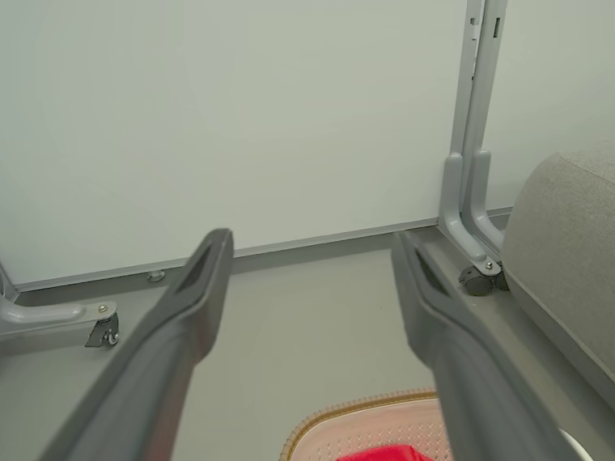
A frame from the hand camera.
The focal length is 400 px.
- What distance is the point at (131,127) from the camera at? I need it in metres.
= 0.687
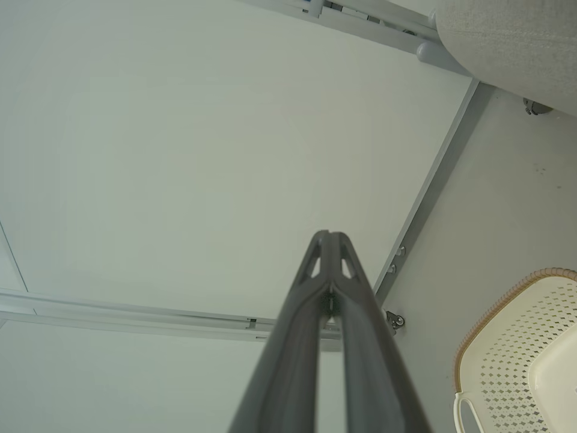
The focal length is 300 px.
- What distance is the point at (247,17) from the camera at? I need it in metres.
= 0.618
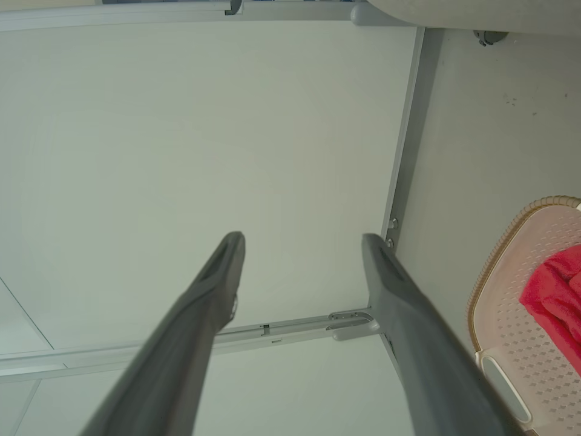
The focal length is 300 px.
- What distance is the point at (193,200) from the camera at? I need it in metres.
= 0.812
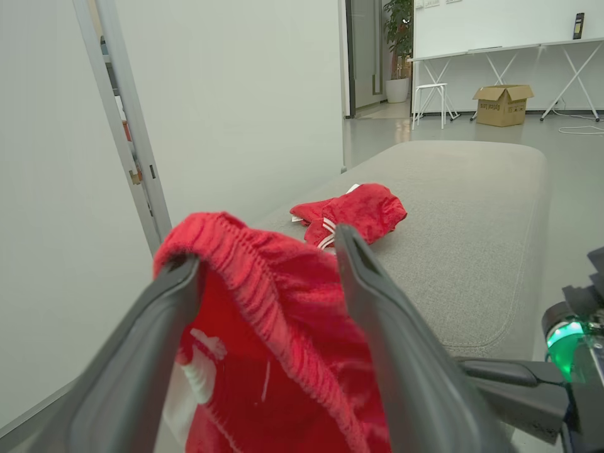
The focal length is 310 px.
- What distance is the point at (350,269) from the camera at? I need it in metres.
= 0.088
